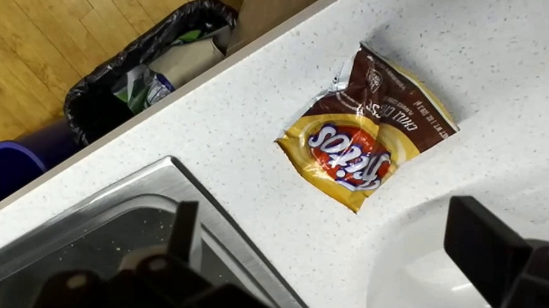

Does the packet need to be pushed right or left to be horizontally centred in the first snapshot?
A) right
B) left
B
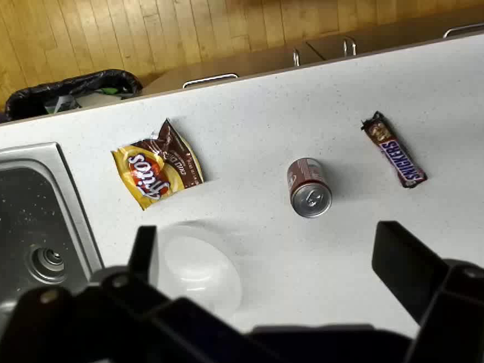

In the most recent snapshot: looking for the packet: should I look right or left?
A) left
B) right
A
